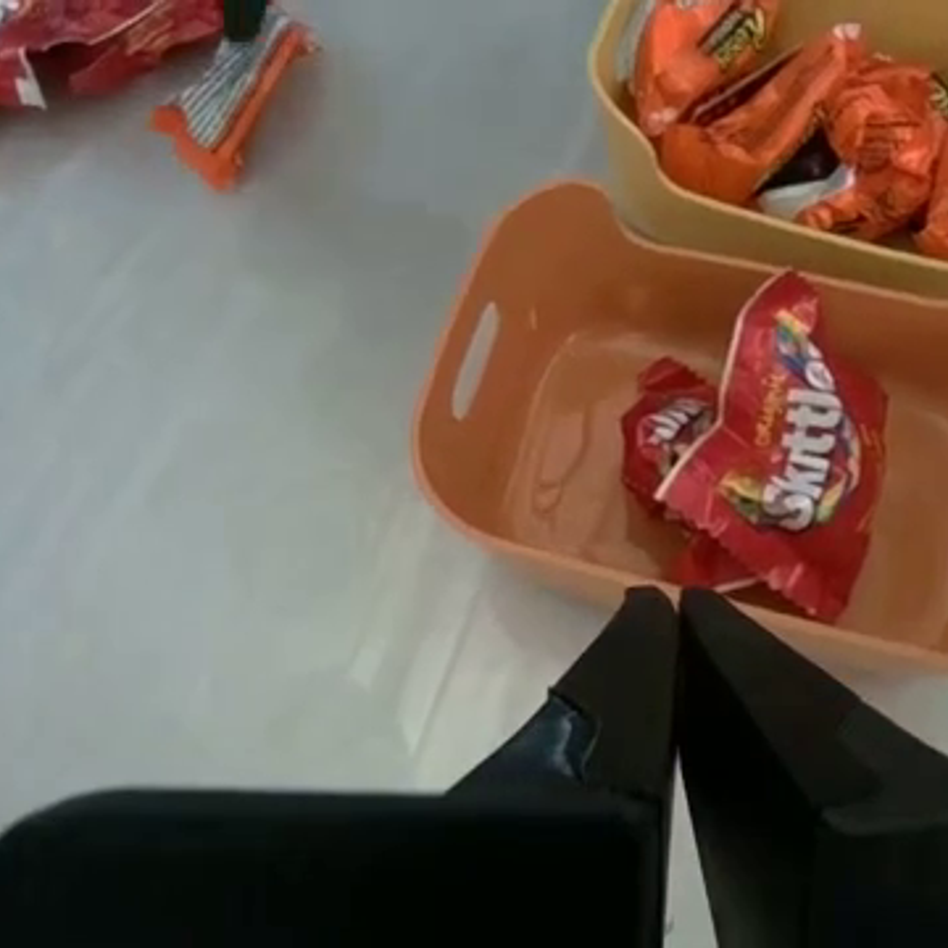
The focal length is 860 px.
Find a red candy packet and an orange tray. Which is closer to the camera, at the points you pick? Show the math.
Red candy packet: pixel (775, 483), depth: about 20.6 cm
Orange tray: pixel (588, 301), depth: about 25.0 cm
Depths: 20.6 < 25.0
Closer: red candy packet
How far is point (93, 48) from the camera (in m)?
0.32
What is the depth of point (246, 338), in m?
0.28
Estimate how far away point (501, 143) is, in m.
0.31
